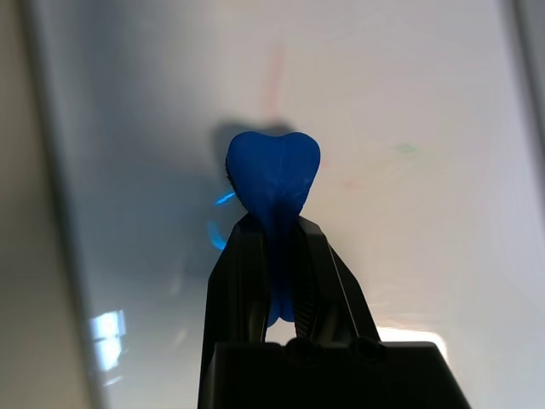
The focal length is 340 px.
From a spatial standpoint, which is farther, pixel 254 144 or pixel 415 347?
pixel 254 144

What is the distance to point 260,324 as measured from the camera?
0.284ft

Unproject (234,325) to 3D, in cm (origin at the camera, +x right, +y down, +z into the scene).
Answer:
(-0.8, 2.8, 7.8)

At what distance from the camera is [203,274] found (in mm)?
169

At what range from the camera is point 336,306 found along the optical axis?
0.084m

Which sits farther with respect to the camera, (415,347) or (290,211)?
(290,211)

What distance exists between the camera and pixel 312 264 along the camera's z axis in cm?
9.8

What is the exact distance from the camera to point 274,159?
0.132m

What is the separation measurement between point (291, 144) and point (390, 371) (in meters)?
0.092

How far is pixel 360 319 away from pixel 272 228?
0.175 feet

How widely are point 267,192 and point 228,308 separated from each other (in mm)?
58

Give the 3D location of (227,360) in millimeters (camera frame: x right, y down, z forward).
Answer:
(-7, 29, 62)

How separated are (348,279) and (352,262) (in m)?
0.088

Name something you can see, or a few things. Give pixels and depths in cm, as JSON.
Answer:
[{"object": "blue eraser", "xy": [272, 175], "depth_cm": 13.1}]

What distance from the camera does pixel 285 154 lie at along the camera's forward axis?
13.2 centimetres

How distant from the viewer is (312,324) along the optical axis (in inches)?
3.54

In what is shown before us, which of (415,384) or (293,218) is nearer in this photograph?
(415,384)

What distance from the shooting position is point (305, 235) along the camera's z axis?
111 mm
